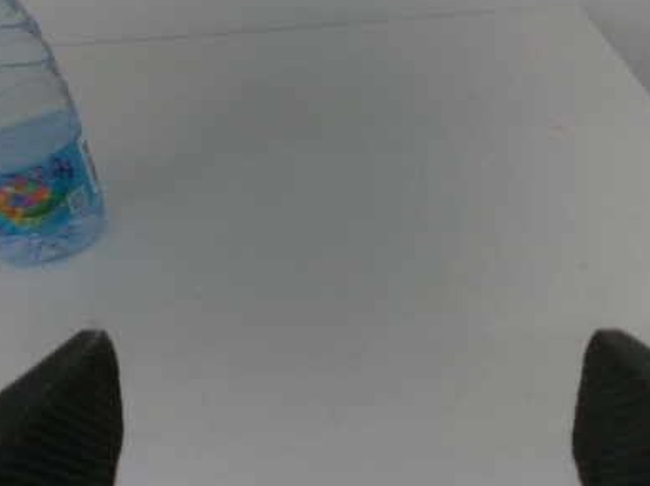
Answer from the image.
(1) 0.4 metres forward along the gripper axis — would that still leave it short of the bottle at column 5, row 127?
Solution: No
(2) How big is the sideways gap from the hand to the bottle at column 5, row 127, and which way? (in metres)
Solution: 0.143 metres to the left
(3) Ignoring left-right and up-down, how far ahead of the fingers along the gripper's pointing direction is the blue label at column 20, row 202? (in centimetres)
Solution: 23.1 centimetres
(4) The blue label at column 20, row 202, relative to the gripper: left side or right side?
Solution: Left
